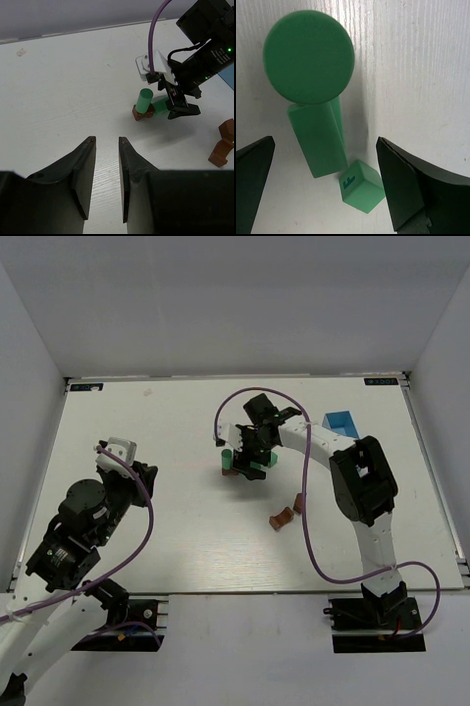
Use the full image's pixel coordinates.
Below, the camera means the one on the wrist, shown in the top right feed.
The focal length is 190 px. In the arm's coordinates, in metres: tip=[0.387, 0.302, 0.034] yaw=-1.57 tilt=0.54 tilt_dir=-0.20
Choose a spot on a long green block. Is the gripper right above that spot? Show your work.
Long green block: pixel (319, 139)
Spot straight below the gripper: (325, 141)
Gap right in the image ≈ -0.005 m
Gap up in the image ≈ 0.006 m
Image right, in the arm's axes = (cos(yaw), sin(yaw)) = (cos(-1.57), sin(-1.57)) = (0.001, -1.000)
Image up, in the arm's axes = (-sin(yaw), cos(yaw)) = (1.000, 0.001)
Move = gap right × image right + gap up × image up = -0.005 × (0.001, -1.000) + 0.006 × (1.000, 0.001) = (0.006, 0.005) m
Target = tip + move = (0.387, 0.302) + (0.006, 0.005) = (0.393, 0.307) m
Length of the move = √(0.006² + 0.005²) = 0.008 m
Lined up (within 0.02 m)? 0.008 < 0.02, so yes
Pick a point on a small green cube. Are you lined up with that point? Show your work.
Small green cube: pixel (361, 186)
Spot straight below the gripper: (325, 141)
Gap right in the image ≈ 0.030 m
Gap up in the image ≈ -0.040 m
Image right, in the arm's axes = (cos(yaw), sin(yaw)) = (cos(-1.57), sin(-1.57)) = (0.001, -1.000)
Image up, in the arm's axes = (-sin(yaw), cos(yaw)) = (1.000, 0.001)
Move = gap right × image right + gap up × image up = 0.030 × (0.001, -1.000) + (-0.040) × (1.000, 0.001) = (-0.040, -0.030) m
Target = tip + move = (0.387, 0.302) + (-0.040, -0.030) = (0.347, 0.272) m
Length of the move = √((-0.040)² + (-0.030)²) = 0.050 m
Lined up (within 0.02 m)? 0.050 ≥ 0.02, so no
